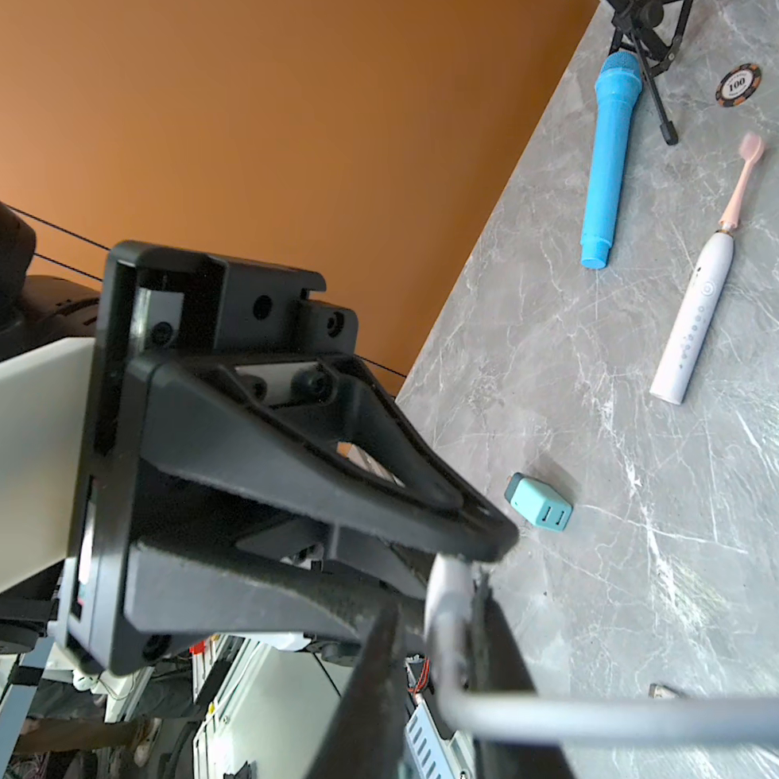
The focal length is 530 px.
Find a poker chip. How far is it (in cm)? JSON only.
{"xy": [738, 84], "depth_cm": 49.5}
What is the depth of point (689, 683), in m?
0.355
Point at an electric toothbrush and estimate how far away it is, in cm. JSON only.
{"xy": [695, 321], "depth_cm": 42.3}
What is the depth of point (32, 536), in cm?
12.3
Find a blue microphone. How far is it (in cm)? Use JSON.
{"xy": [610, 164], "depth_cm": 55.6}
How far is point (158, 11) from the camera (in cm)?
57.5
